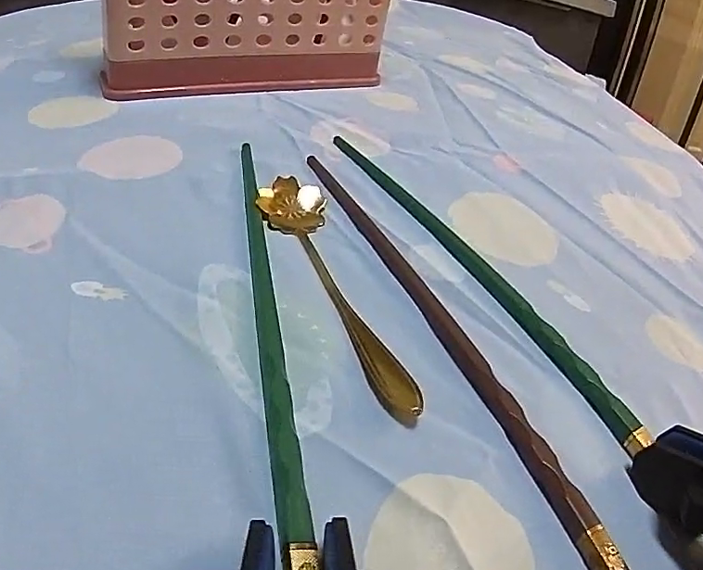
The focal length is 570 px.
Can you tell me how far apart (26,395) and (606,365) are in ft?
0.623

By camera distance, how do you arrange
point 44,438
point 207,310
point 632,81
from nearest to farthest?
point 44,438 < point 207,310 < point 632,81

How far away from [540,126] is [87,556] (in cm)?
37.4

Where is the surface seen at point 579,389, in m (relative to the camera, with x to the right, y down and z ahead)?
(0.076, 0.032, 0.178)

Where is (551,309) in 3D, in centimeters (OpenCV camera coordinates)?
(7.7, 0.7, 21.0)

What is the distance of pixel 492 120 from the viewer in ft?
1.193

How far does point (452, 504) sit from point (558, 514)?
0.031 m

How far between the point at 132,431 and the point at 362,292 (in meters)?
0.092

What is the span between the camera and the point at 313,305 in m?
0.187

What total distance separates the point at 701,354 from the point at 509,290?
93 millimetres

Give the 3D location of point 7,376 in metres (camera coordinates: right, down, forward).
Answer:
(-0.099, 0.023, 0.143)

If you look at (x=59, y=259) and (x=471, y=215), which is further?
(x=471, y=215)

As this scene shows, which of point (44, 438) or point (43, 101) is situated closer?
point (44, 438)

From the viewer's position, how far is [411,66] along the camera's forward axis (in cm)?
43.4

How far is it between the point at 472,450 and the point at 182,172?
17.1 centimetres

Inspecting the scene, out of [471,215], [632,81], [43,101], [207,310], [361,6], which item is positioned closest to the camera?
[207,310]

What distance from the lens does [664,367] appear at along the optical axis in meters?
0.198

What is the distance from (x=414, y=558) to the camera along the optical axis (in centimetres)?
12.2

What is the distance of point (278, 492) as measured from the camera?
0.130m

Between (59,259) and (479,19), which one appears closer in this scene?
(59,259)

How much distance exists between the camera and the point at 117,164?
0.802 feet

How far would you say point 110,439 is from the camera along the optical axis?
133 mm

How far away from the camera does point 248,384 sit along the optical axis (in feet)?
0.512
